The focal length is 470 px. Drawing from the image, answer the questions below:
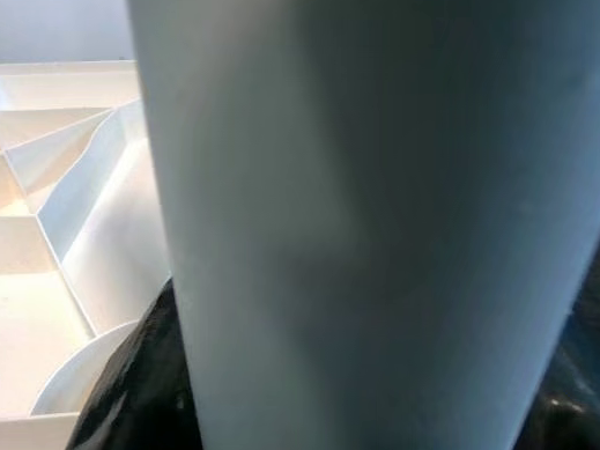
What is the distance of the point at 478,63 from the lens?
0.147ft

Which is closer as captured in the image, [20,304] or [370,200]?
[370,200]

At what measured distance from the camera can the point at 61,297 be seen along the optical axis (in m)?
0.231

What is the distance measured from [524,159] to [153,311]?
0.179ft

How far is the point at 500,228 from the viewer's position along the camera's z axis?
0.053 meters

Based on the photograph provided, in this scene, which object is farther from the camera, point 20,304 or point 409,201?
point 20,304

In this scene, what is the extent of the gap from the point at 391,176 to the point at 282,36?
1.8cm

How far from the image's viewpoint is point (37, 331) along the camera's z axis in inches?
8.31

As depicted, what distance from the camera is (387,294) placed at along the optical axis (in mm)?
54

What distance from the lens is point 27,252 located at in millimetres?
258

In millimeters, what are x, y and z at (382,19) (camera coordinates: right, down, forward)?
(8, -19, 43)

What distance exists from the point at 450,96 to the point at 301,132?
0.59 inches

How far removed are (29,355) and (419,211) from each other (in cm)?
20.5

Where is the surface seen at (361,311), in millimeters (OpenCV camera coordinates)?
(7, 10, 55)

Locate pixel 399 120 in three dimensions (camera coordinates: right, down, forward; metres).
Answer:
(0.010, -0.010, 0.046)

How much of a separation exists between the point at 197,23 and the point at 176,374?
0.142ft

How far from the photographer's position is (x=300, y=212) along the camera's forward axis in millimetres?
52

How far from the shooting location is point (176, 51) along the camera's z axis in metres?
0.051

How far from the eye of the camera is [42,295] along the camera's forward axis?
0.233 m

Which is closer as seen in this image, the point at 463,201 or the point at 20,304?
the point at 463,201
